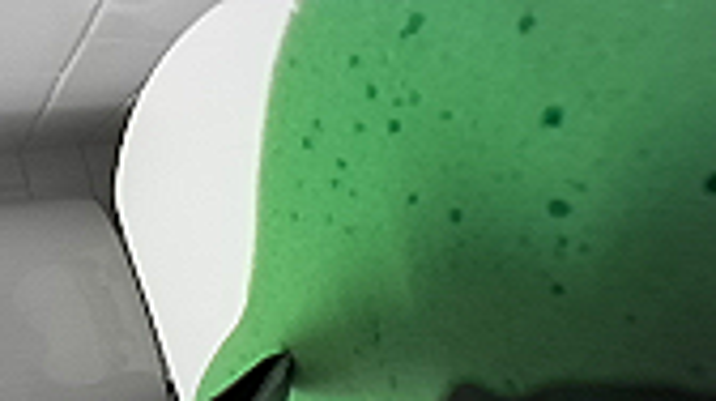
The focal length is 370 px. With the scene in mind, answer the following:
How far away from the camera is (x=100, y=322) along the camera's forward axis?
1.475 ft

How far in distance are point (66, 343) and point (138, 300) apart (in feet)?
0.279

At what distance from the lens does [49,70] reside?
34.1 cm

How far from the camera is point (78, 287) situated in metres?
0.446

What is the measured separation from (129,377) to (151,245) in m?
0.221

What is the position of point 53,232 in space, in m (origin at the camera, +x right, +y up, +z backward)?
(-0.365, -0.035, -0.458)

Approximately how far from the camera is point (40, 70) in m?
0.337

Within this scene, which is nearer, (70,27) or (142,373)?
(70,27)

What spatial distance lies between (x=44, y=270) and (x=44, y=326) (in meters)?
0.063

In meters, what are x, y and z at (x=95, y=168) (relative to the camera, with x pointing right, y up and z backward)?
(-0.419, 0.059, -0.616)

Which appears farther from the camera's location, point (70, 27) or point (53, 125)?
point (53, 125)

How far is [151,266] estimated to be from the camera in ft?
1.201

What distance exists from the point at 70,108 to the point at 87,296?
0.226 metres

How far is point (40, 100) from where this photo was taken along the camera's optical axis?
0.397m

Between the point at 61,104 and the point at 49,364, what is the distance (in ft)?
0.959

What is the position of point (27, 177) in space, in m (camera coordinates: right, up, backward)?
(-0.485, 0.041, -0.559)

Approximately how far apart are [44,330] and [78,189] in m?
0.266

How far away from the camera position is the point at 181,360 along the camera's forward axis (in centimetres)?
35.6

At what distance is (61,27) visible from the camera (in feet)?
0.940

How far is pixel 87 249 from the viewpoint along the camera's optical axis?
470 mm

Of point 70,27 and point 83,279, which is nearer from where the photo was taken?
point 70,27
